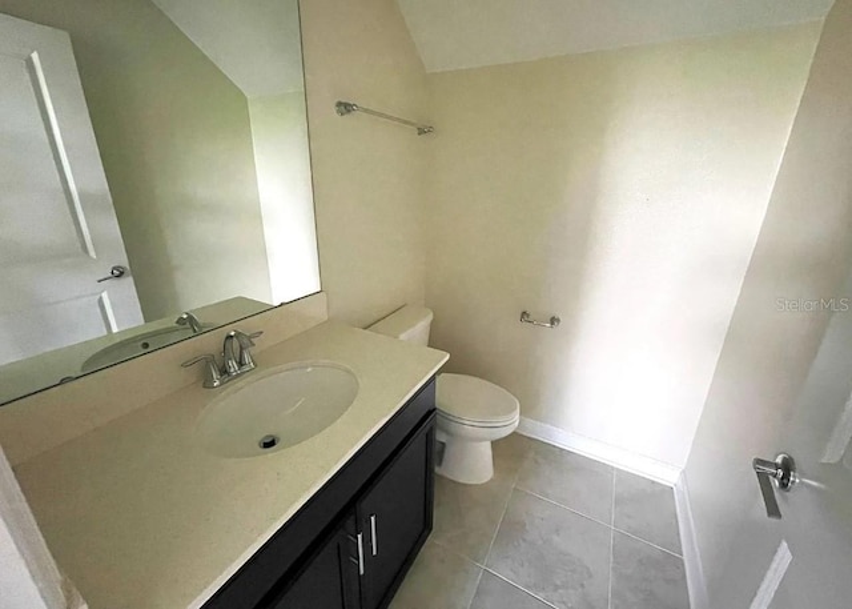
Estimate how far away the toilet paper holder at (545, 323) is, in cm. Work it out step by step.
Endpoints: (519, 317), (560, 323)
Real size: about 22.5 cm
Size in the image = sqrt((560 - 519)^2 + (323 - 317)^2) = 41 px
Focal length: about 350 px
Depth = focal length * real size / size in the image = 350 * 22.5 / 41 = 192.1 cm
